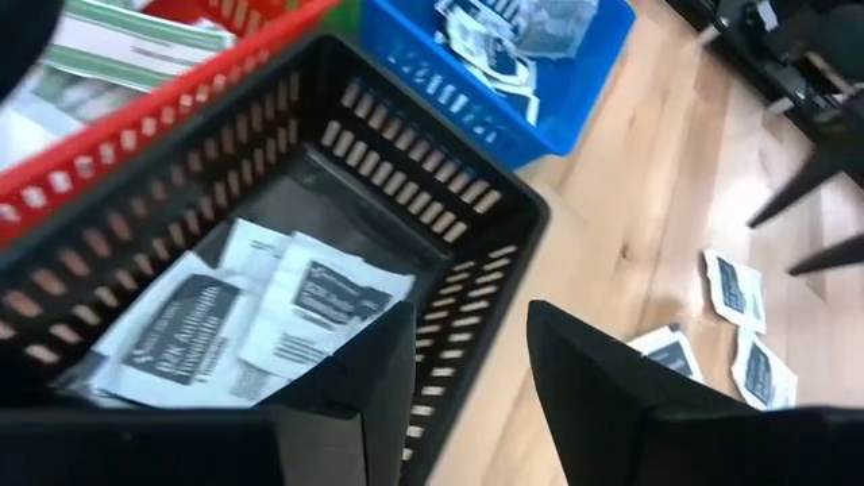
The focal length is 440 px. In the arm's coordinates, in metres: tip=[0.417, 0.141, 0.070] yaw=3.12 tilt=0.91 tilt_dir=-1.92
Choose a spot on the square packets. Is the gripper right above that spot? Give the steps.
Square packets: pixel (257, 317)
Where the gripper would land: (387, 381)
Offset right in the picture ≈ -0.051 m
Offset up in the picture ≈ 0.014 m
Picture right, in the arm's axes = (cos(yaw), sin(yaw)) = (cos(3.12), sin(3.12)) = (-1.000, 0.022)
Picture up, in the arm's axes = (-sin(yaw), cos(yaw)) = (-0.022, -1.000)
Move = offset right × picture right + offset up × picture up = -0.051 × (-1.000, 0.022) + 0.014 × (-0.022, -1.000) = (0.051, -0.015) m
Goal = tip + move = (0.417, 0.141) + (0.051, -0.015) = (0.468, 0.126) m
Distance to move = √(0.051² + (-0.015)²) = 0.053 m
Lined up (within 0.02 m)? 0.053 ≥ 0.02, so no
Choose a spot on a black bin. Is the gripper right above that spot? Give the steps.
Black bin: pixel (459, 203)
Where the gripper would land: (387, 381)
Offset right in the picture ≈ 0.019 m
Offset up in the picture ≈ 0.068 m
Picture right, in the arm's axes = (cos(yaw), sin(yaw)) = (cos(3.12), sin(3.12)) = (-1.000, 0.022)
Picture up, in the arm's axes = (-sin(yaw), cos(yaw)) = (-0.022, -1.000)
Move = offset right × picture right + offset up × picture up = 0.019 × (-1.000, 0.022) + 0.068 × (-0.022, -1.000) = (-0.020, -0.068) m
Goal = tip + move = (0.417, 0.141) + (-0.020, -0.068) = (0.397, 0.073) m
Distance to move = √((-0.020)² + (-0.068)²) = 0.071 m
Lined up (within 0.02 m)? 0.071 ≥ 0.02, so no
